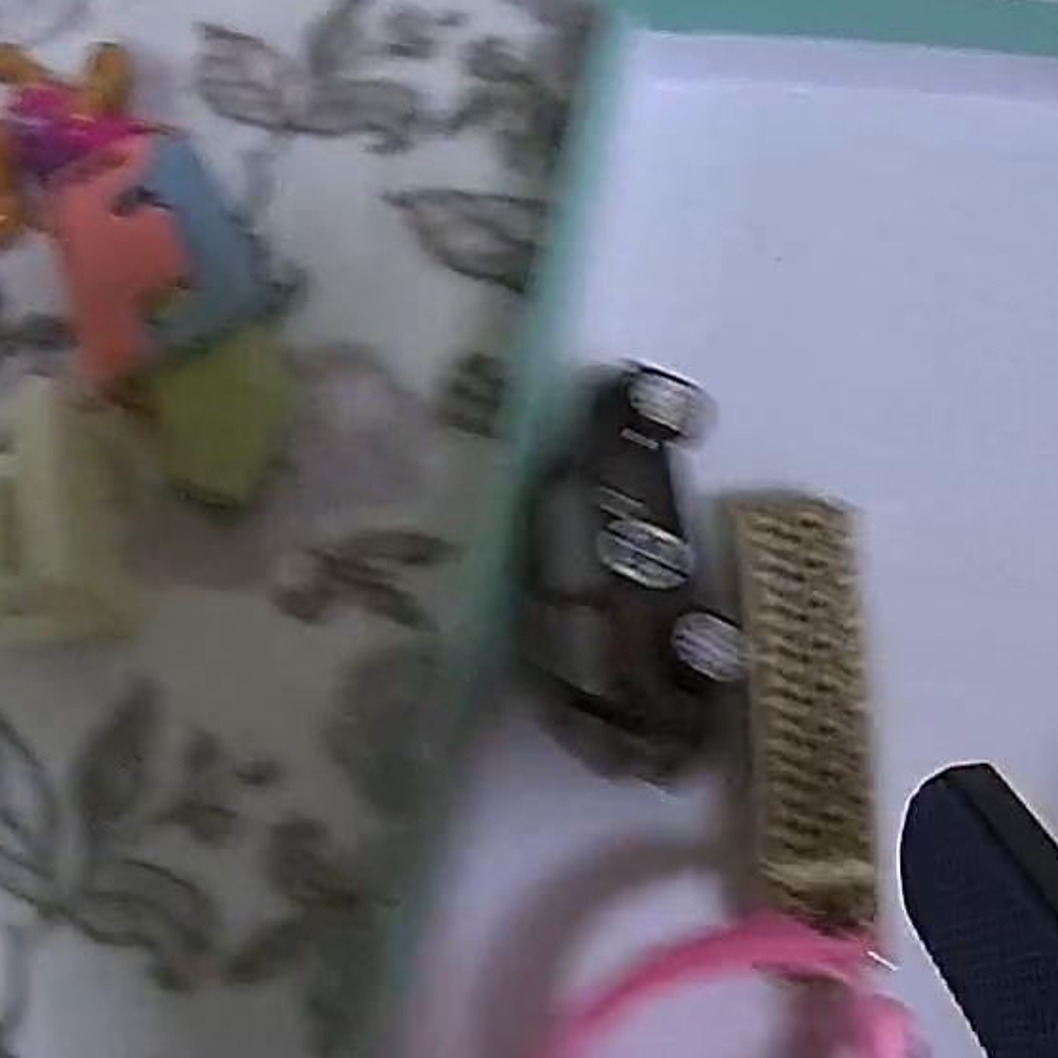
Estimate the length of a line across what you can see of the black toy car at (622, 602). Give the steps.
Physical span ≈ 6.6 cm
Endpoints: (590, 395), (651, 780)
Span in pixels = √((651 - 590)² + (780 - 395)²) = 390 px
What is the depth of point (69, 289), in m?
0.274
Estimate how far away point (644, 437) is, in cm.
19.4
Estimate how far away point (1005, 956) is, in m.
0.081
